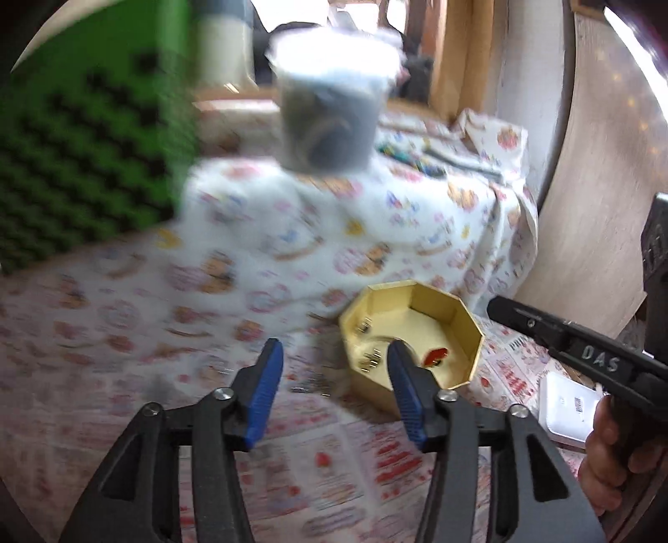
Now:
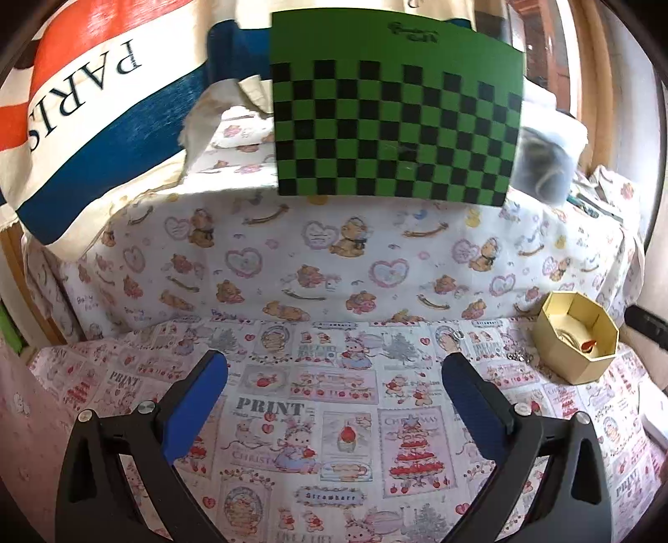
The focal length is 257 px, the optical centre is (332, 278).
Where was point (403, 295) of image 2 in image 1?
[151, 332]
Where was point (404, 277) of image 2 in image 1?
[138, 316]
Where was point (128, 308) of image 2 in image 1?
out of view
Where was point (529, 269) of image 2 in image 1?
[307, 272]
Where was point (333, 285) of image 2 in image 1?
[86, 334]
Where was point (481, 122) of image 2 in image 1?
[98, 128]
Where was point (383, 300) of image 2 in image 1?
[135, 339]
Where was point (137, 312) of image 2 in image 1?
out of view
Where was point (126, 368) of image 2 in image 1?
out of view
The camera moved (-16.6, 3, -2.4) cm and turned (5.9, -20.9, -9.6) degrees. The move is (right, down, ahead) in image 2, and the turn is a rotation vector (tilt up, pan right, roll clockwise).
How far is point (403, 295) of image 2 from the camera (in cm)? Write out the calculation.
In image 1: (151, 332)
Lens distortion: too large to triangulate
Depth ≈ 24.8 cm
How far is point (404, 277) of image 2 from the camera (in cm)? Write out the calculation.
In image 1: (138, 316)
Lens distortion: too large to triangulate
Depth ≈ 23.5 cm
